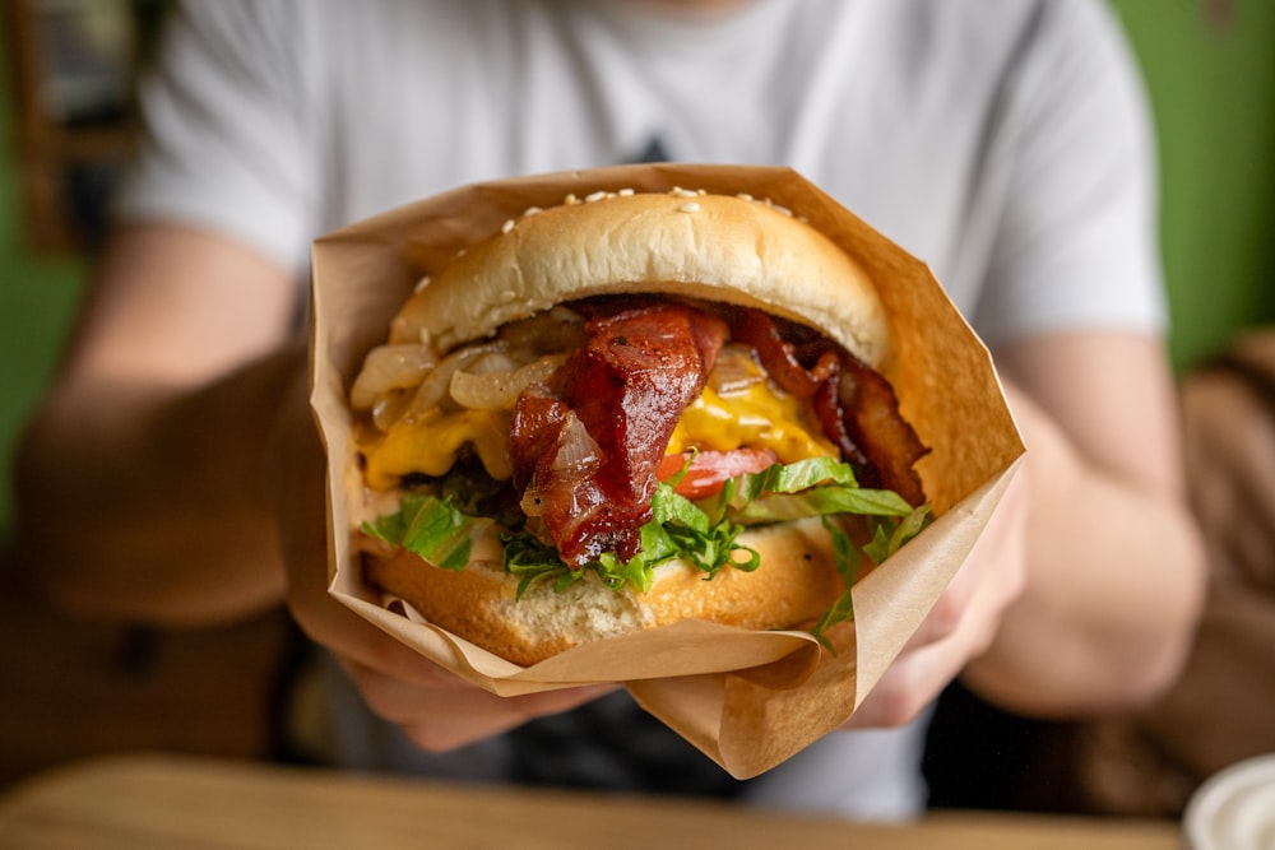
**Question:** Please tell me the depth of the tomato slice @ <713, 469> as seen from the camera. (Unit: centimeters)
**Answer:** About 34.3 cm.

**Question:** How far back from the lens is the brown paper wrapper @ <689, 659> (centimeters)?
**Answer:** Close to 31.9 cm.

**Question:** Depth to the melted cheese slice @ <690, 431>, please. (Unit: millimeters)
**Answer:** Somewhere near 344 mm.

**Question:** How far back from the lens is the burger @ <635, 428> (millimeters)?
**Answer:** The depth is 329 mm.

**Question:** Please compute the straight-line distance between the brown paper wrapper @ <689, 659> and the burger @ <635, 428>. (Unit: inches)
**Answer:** Approximately 1.9 in.

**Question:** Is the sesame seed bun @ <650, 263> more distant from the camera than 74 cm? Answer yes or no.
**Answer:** No

